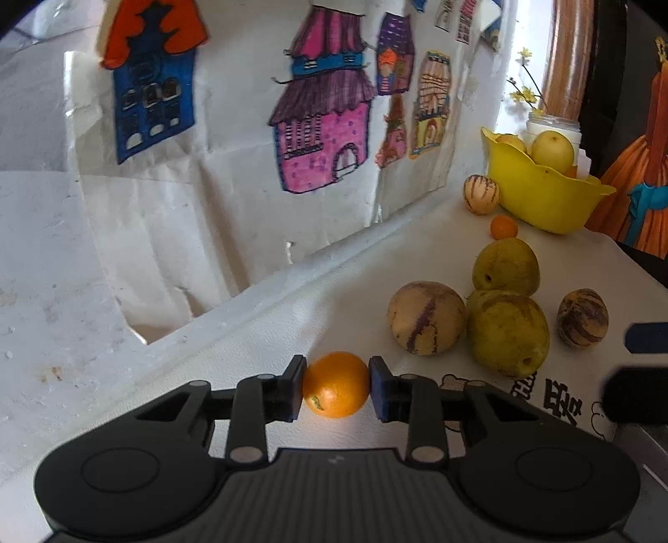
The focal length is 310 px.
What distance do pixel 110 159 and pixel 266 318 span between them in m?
0.135

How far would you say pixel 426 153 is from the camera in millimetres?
269

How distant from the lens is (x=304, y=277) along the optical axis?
0.218m

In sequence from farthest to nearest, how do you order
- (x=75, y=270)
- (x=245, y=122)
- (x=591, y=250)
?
(x=591, y=250), (x=245, y=122), (x=75, y=270)

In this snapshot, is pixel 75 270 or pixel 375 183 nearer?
pixel 75 270

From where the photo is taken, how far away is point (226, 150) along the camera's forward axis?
125 mm

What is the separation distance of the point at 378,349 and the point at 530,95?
44.8 centimetres

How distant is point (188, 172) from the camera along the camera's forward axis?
0.116 metres

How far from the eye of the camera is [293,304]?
0.683 feet

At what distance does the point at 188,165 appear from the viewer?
11.4 centimetres

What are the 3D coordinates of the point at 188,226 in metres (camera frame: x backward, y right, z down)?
(-0.122, -0.064, -0.028)

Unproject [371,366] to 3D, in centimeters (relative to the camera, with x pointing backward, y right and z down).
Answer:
(-12.9, 1.5, 3.3)

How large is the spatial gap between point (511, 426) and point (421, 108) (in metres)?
0.253

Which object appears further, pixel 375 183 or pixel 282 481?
pixel 375 183

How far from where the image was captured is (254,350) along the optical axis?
0.177m

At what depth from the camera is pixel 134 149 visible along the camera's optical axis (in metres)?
0.093

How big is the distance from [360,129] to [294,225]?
3.06 inches

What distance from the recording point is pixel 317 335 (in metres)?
0.193

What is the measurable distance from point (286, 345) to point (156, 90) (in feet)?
0.500

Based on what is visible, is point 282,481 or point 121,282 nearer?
point 282,481

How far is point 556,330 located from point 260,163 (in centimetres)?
25.9

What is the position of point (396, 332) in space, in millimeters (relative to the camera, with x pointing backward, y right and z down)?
(-183, 36, 26)

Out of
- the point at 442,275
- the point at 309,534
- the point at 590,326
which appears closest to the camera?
the point at 309,534
